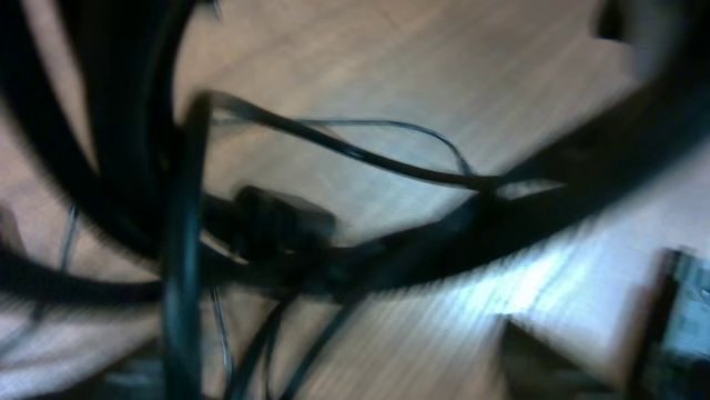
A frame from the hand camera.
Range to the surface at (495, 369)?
26.7 centimeters.
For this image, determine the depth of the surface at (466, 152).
30.9 centimeters.
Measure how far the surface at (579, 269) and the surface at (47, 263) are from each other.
39.1 centimeters.
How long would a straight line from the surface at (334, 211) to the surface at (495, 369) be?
16.8 centimeters.
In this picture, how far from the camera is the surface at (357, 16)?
30.5 centimeters.
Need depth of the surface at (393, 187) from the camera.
27.4 centimeters.
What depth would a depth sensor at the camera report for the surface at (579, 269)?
32.4 centimeters.
